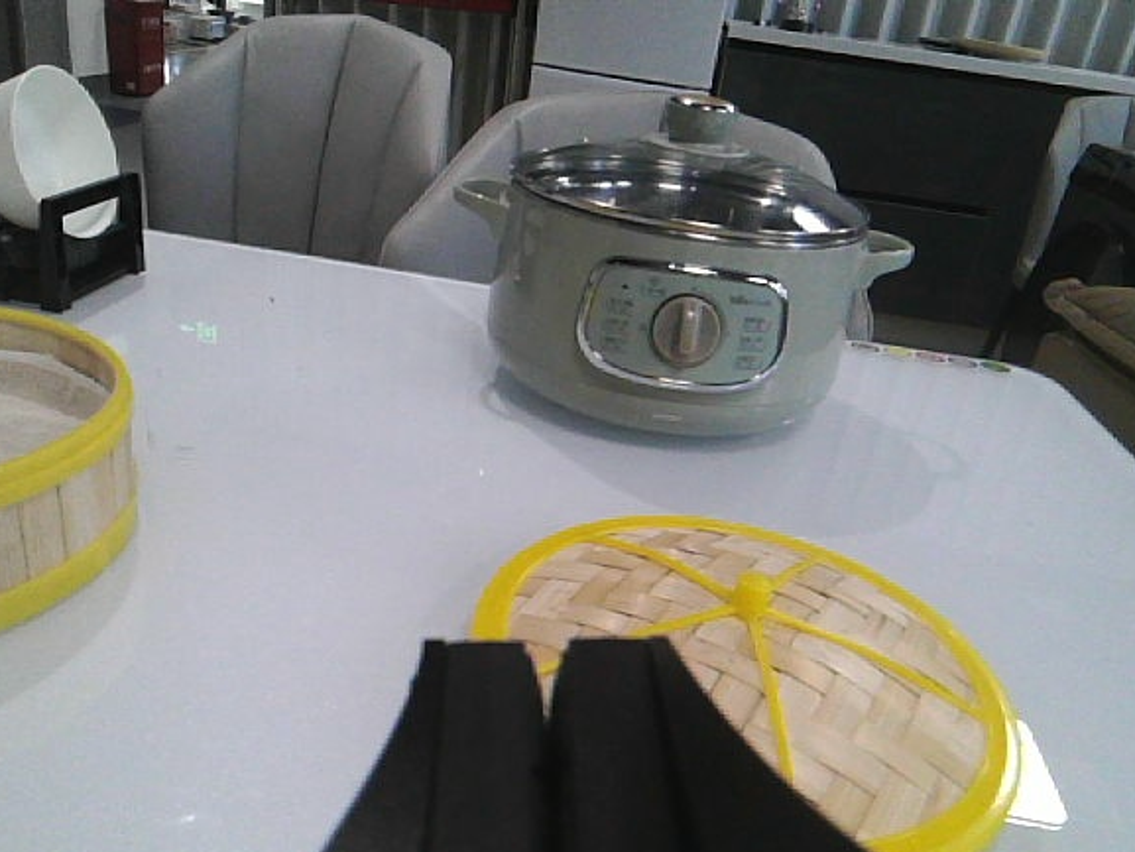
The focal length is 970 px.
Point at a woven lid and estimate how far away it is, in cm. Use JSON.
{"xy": [838, 673], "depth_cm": 36.8}
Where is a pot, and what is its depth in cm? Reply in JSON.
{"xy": [681, 274], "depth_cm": 54.7}
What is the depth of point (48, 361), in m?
0.502
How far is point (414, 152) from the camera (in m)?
1.392
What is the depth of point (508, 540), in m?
0.491
